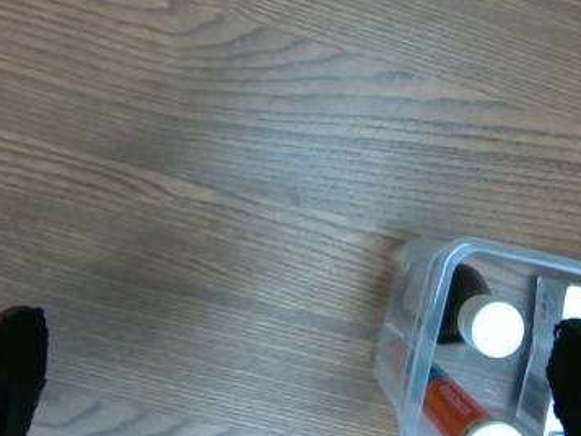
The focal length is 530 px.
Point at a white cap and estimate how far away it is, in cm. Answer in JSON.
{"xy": [492, 326], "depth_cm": 28.0}
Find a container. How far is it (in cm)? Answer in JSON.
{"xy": [506, 384], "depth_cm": 40.5}
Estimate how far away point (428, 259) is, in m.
0.373
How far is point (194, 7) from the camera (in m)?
0.378
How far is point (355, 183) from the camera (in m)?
0.390
